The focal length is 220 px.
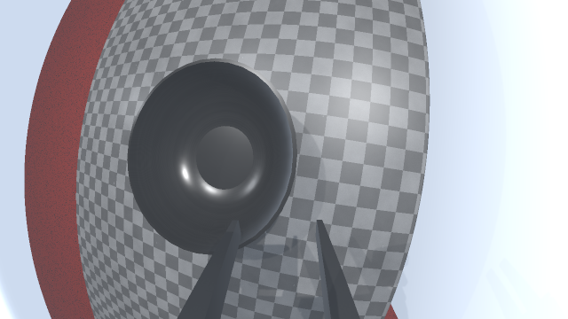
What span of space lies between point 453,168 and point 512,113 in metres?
0.273

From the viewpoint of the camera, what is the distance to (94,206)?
260 mm

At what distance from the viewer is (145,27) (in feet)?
0.843

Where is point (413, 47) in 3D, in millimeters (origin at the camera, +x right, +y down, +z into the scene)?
(145, -126, 194)

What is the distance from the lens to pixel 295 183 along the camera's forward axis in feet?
0.690

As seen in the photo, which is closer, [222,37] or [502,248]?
[222,37]

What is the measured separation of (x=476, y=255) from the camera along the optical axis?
337mm

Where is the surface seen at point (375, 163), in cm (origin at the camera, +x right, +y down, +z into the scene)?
(8.8, 0.4, 19.9)

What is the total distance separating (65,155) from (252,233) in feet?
8.595

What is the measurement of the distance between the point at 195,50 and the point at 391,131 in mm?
244

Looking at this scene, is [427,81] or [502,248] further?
[502,248]

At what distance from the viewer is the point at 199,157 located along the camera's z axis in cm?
22.4

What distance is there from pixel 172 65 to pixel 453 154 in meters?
0.729

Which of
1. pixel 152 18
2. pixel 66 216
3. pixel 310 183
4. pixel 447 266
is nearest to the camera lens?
pixel 310 183

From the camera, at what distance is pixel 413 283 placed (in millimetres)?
596

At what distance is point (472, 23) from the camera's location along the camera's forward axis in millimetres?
382

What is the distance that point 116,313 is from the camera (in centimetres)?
25.2
